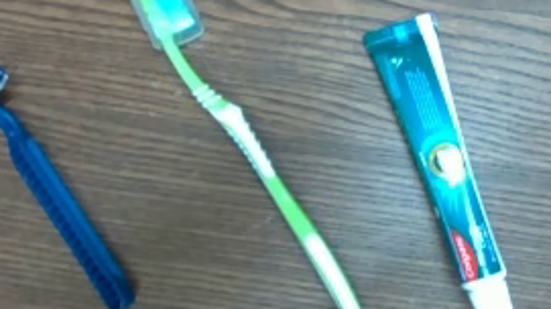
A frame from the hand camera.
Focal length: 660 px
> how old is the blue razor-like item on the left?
can't tell its age from a photo
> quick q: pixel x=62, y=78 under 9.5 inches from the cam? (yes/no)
no
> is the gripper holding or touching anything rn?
No gripper is visible in the photo, so I can't see it holding or touching anything.
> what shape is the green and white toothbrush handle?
long, thin, slightly curved
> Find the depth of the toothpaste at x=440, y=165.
11.2 inches
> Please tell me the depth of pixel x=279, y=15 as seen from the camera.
12.3 inches
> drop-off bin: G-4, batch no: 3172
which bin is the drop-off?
G-4
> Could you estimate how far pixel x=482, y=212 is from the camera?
11.1 inches
